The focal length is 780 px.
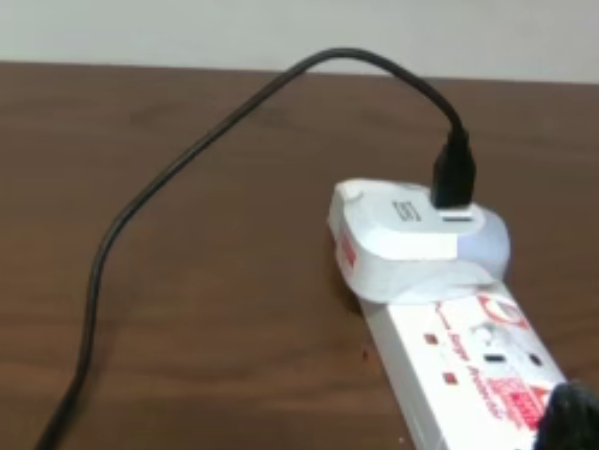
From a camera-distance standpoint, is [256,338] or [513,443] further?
[256,338]

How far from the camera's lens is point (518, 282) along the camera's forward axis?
44.1 centimetres

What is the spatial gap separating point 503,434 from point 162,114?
32.6cm

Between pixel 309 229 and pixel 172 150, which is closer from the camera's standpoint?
pixel 309 229

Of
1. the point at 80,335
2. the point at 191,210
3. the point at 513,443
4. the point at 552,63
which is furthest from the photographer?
the point at 552,63

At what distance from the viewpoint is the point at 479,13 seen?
0.637 m

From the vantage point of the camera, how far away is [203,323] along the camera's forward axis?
36.8 centimetres

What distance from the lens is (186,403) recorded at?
327 mm

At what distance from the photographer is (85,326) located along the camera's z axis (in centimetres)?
34.7

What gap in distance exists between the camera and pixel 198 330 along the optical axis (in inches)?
14.35

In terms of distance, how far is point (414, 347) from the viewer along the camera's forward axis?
0.343 meters

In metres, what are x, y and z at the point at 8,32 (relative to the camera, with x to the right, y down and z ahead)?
(-0.225, -0.150, 0.571)

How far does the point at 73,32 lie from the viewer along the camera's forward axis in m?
0.582

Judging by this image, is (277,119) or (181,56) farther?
(181,56)

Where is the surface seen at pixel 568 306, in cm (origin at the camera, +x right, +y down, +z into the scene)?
(13.0, 4.0, 42.9)

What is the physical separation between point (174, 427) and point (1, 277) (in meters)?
0.125

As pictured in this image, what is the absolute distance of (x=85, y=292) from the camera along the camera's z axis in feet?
1.224

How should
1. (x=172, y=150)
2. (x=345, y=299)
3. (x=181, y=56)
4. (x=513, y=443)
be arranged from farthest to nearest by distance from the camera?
(x=181, y=56) > (x=172, y=150) > (x=345, y=299) > (x=513, y=443)

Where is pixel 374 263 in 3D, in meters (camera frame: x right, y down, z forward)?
(0.030, 0.016, 0.354)

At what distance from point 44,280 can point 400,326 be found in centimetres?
16.9

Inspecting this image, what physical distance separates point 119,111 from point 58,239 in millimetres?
161

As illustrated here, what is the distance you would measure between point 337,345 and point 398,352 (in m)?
0.032

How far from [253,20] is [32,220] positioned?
0.886 feet
